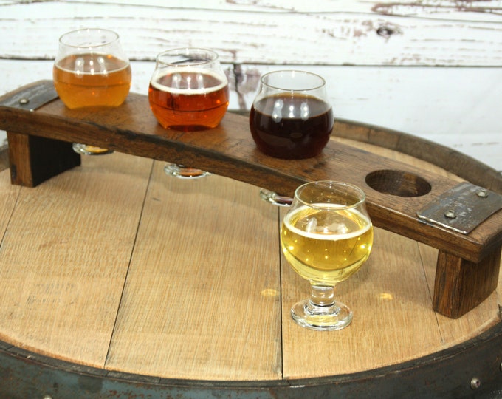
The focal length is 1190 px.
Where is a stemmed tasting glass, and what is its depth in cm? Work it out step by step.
Position in the image: (326, 247)
Endpoints: (319, 329), (331, 182)
Size in pixels = √((331 − 319)² + (329 − 182)²) = 147 px
Physical size ≈ 10.5 cm
Depth = focal length × physical size ÷ size in pixels = 1190 × 10.5 ÷ 147 = 85.0 cm
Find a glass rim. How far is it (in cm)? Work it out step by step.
Position in the image: (327, 206)
Endpoints: (294, 193), (365, 196)
Size in pixels = √((365 − 294)² + (196 − 193)²) = 71 px
Physical size ≈ 5.1 cm
Depth = focal length × physical size ÷ size in pixels = 1190 × 5.1 ÷ 71 = 85.5 cm
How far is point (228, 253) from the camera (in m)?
0.968
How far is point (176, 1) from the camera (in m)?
1.421
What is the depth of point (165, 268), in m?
0.939
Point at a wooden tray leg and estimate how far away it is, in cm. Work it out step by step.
Position in the image: (38, 158)
Endpoints: (9, 159), (80, 157)
Size in pixels = √((80 − 9)² + (159 − 157)²) = 71 px
Physical size ≈ 6.4 cm
Depth = focal length × physical size ÷ size in pixels = 1190 × 6.4 ÷ 71 = 107.3 cm
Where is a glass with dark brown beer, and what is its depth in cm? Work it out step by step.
Position in the image: (291, 119)
Endpoints: (276, 205), (297, 70)
Size in pixels = √((297 − 276)² + (205 − 70)²) = 137 px
Physical size ≈ 10.8 cm
Depth = focal length × physical size ÷ size in pixels = 1190 × 10.8 ÷ 137 = 93.8 cm
